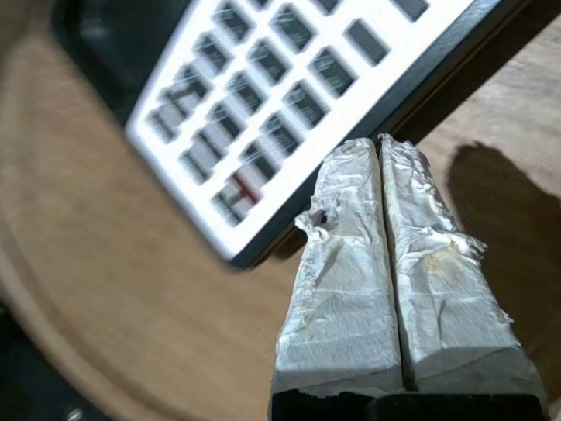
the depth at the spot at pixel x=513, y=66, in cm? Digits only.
16.2
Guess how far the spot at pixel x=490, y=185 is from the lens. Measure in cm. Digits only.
17.3
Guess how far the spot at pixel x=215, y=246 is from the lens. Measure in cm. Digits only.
20.6
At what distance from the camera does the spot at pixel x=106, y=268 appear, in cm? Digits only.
28.6
